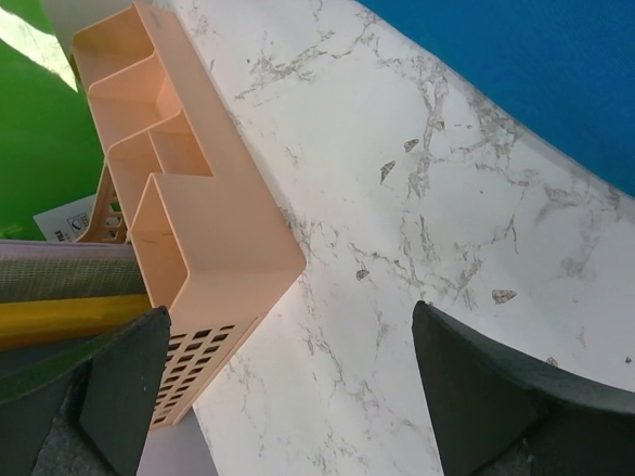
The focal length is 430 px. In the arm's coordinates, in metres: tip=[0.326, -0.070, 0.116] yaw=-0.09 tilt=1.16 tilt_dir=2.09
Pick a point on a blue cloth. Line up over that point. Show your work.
Blue cloth: at (554, 60)
Spot straight below the gripper: (454, 293)
Offset right in the image ≈ 0.049 m
Offset up in the image ≈ 0.097 m
Image right, in the arm's axes = (cos(yaw), sin(yaw)) = (cos(-0.09), sin(-0.09)) = (0.996, -0.090)
Image up, in the arm's axes = (-sin(yaw), cos(yaw)) = (0.090, 0.996)
Move = offset right × image right + offset up × image up = 0.049 × (0.996, -0.090) + 0.097 × (0.090, 0.996) = (0.058, 0.092) m
New position = tip + move = (0.326, -0.070) + (0.058, 0.092) = (0.384, 0.022) m
Distance to move = √(0.058² + 0.092²) = 0.109 m
Already lined up (within 0.02 m)? 0.109 ≥ 0.02, so no
